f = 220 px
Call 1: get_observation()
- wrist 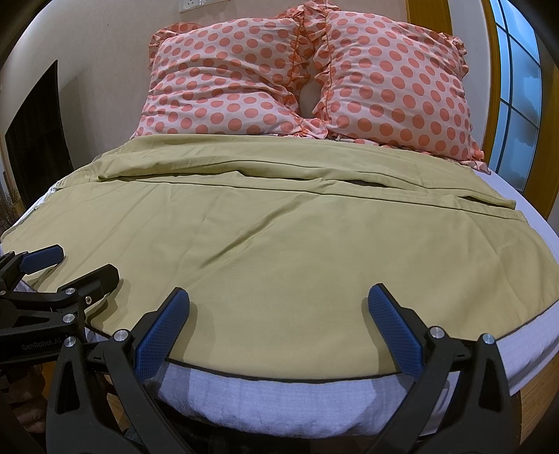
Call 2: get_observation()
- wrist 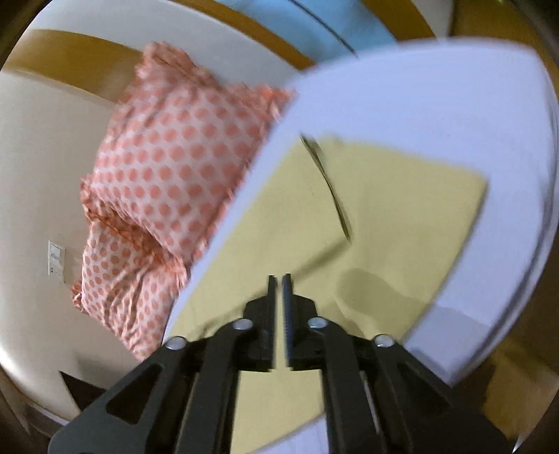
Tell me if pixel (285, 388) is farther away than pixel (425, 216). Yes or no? Yes
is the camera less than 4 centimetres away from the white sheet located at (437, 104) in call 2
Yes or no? No
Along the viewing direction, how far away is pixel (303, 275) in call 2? That's 14.7 centimetres.
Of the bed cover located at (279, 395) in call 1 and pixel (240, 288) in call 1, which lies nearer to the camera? Pretty sure it's the bed cover located at (279, 395) in call 1.
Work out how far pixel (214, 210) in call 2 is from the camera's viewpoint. 35.3 centimetres or so.
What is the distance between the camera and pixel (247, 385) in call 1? Pixel (247, 385) in call 1 sits about 7.5 centimetres away.
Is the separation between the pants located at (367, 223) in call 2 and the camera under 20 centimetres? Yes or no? Yes
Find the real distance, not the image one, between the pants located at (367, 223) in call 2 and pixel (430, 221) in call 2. About 4.0 centimetres.
